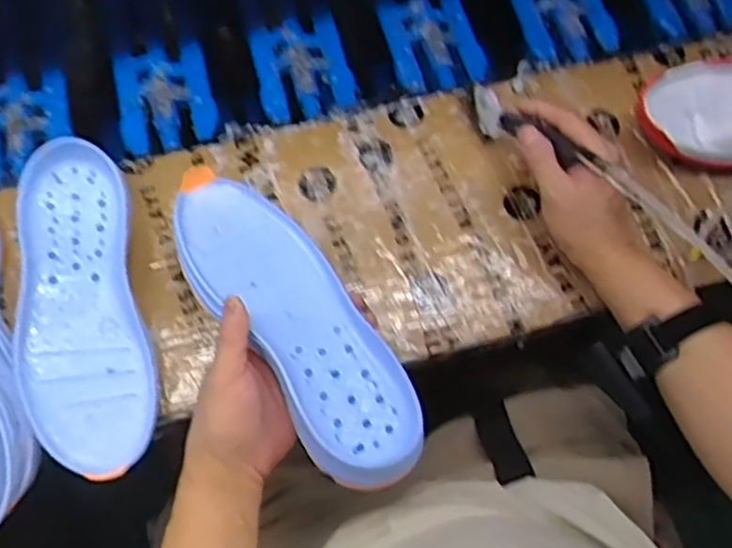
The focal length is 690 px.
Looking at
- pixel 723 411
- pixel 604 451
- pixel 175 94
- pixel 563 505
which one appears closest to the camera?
pixel 723 411

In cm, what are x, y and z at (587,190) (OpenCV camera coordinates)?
(16.6, -6.3, 51.9)

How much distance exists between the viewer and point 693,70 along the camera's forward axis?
0.589 metres

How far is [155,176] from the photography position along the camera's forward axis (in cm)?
60.8

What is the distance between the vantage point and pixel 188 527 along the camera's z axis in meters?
0.459

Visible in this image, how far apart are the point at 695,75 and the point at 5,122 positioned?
627 mm

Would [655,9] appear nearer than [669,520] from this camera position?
No

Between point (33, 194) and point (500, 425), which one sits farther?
point (500, 425)

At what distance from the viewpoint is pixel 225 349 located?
483mm

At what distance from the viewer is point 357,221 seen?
1.950 ft

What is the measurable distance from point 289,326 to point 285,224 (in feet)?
0.295

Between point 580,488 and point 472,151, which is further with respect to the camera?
point 472,151

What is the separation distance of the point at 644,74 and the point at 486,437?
1.159 feet

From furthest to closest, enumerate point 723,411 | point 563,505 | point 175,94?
point 175,94 → point 563,505 → point 723,411

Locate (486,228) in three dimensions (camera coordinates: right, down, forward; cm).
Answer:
(10.3, -3.9, 59.1)

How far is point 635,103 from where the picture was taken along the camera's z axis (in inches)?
23.79

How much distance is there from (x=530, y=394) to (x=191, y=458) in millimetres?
325

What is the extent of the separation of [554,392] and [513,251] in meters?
0.156

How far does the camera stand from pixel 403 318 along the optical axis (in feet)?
1.855

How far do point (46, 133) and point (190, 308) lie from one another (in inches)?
9.62

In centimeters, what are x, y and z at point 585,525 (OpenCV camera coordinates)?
(16.1, 18.5, 50.8)

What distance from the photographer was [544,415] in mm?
628

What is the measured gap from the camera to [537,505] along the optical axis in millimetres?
533
